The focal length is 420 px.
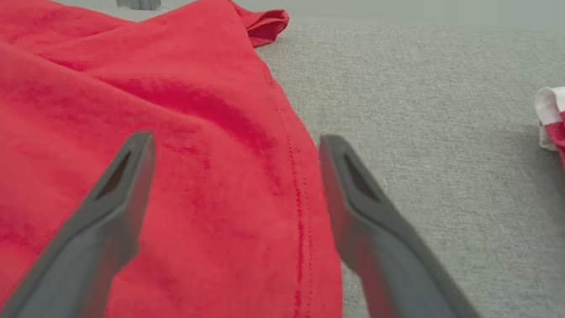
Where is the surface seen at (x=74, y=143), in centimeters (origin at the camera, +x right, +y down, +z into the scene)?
(-11.0, -0.8, 20.9)

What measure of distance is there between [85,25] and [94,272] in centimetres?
27.4

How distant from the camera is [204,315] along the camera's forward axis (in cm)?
16.5

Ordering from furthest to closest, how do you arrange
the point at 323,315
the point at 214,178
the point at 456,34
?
the point at 456,34, the point at 214,178, the point at 323,315

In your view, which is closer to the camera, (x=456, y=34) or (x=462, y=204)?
(x=462, y=204)

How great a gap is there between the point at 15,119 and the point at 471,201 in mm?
241

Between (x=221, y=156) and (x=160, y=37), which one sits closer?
(x=221, y=156)

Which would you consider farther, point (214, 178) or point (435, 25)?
point (435, 25)

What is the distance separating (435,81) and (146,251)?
0.227 metres

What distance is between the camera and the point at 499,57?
0.344 m

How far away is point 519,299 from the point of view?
0.189 m

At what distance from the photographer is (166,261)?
17.7 centimetres

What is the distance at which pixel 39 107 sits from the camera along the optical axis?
21.6cm

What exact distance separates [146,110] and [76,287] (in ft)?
0.536

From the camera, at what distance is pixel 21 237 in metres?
0.170

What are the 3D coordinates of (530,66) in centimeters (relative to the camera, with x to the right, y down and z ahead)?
(18.8, -7.1, 33.8)

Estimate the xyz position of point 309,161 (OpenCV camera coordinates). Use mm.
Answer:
(13, 1, 216)

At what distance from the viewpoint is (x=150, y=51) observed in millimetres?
265

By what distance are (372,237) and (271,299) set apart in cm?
9.8

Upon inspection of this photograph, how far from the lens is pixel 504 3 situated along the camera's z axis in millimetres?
682

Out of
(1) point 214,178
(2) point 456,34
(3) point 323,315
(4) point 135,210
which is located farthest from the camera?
(2) point 456,34

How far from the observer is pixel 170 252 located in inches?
7.07

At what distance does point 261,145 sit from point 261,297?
0.078 meters
